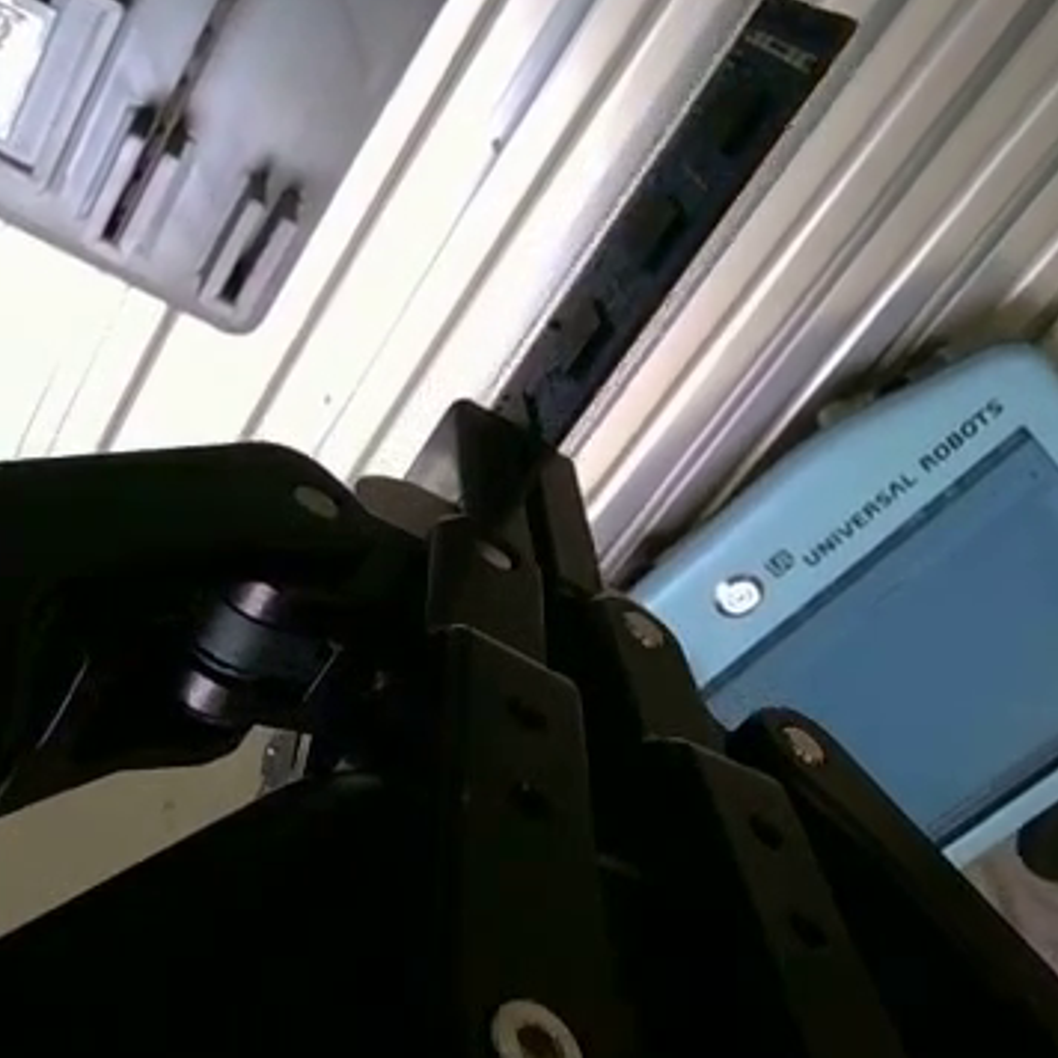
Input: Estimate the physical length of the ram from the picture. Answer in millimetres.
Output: 57
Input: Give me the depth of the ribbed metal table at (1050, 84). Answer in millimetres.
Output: 357
